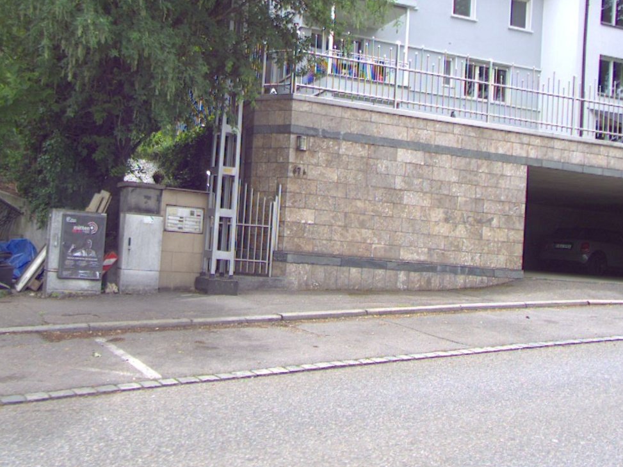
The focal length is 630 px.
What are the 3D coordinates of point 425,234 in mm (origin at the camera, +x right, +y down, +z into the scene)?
(2114, 7, 12678)

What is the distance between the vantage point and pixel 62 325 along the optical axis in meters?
6.73

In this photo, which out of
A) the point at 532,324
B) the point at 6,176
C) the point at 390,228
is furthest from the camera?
the point at 6,176

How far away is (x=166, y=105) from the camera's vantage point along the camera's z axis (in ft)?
27.7

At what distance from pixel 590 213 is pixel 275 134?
1757 cm

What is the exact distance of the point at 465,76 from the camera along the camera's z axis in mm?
13228

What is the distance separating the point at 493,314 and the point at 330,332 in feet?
10.2

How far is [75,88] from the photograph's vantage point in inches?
327

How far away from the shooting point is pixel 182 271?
9.95m

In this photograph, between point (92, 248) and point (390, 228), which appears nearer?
point (92, 248)

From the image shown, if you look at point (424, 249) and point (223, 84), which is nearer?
point (223, 84)

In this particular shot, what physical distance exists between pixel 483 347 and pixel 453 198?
18.3 ft

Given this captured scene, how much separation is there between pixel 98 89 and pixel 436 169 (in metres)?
6.60

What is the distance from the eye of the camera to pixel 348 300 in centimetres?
972

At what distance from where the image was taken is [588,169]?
14.8m

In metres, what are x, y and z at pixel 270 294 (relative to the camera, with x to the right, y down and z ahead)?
(-0.64, 0.91, 9.74)

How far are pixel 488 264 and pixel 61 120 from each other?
8.60 metres

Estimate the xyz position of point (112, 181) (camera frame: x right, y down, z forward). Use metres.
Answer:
(-3.23, -0.82, 9.89)

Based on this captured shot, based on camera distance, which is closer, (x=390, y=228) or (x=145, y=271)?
(x=145, y=271)

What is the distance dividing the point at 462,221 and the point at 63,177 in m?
7.66

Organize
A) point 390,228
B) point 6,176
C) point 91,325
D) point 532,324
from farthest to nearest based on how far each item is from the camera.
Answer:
point 6,176 → point 390,228 → point 532,324 → point 91,325

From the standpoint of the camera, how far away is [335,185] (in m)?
11.8

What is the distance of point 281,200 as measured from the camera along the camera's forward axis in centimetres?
1132
